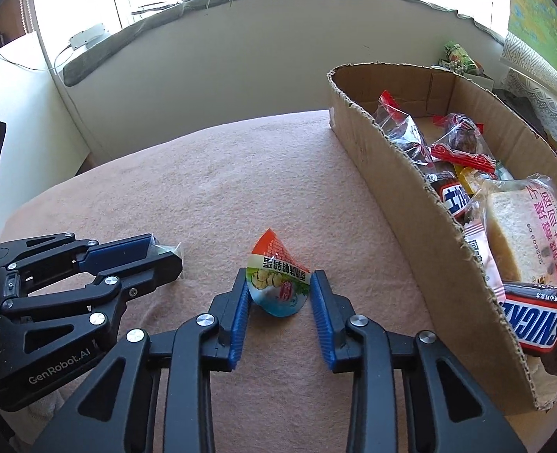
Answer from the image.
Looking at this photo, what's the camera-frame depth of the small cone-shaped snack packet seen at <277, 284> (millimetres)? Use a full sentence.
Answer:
The small cone-shaped snack packet seen at <277, 284> sits 108 mm from the camera.
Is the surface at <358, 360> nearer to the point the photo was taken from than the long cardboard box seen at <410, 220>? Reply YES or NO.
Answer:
YES
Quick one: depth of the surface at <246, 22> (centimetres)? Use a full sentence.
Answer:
Measured from the camera, the surface at <246, 22> is 39.2 cm away.
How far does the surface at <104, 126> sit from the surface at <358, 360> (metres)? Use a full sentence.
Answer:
The segment joining the surface at <358, 360> and the surface at <104, 126> has a length of 0.807 m.
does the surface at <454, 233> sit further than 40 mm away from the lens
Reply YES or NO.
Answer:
YES
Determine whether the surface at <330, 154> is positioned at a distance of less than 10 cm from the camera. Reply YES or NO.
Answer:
NO
